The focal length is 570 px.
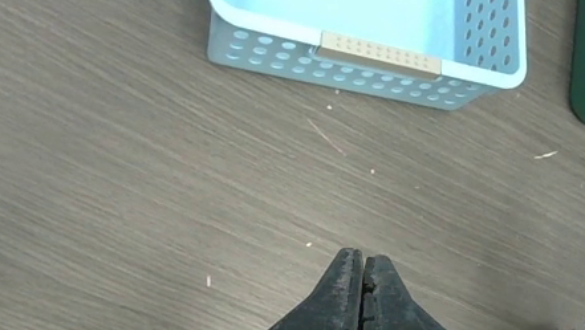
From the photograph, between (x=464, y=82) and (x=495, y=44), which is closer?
(x=464, y=82)

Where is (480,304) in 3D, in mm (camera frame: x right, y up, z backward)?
(139, -103, -404)

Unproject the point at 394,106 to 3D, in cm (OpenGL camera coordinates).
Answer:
(7.8, 4.4, -43.1)

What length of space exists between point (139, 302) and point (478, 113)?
0.287 meters

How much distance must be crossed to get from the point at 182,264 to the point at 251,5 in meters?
0.189

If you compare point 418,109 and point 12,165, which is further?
point 418,109

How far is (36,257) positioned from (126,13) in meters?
0.167

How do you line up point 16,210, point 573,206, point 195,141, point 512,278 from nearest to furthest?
point 16,210 → point 195,141 → point 512,278 → point 573,206

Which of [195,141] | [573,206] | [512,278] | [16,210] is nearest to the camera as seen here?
[16,210]

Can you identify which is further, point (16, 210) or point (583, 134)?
point (583, 134)

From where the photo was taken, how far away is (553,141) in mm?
461

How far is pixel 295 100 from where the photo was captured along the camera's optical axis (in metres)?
0.413

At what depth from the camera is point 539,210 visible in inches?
17.27

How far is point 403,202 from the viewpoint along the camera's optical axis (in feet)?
1.352

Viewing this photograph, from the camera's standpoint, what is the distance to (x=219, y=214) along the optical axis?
378mm

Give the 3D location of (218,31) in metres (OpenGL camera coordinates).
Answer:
(-0.043, 0.080, -0.357)

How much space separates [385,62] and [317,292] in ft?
0.822

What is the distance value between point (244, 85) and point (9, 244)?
173 millimetres

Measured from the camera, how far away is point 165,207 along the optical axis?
0.371 meters

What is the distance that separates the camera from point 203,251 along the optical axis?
0.369 m

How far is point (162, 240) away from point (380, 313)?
0.931ft

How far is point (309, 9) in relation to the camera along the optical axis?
43.4cm

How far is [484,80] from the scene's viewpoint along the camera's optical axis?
0.356 metres
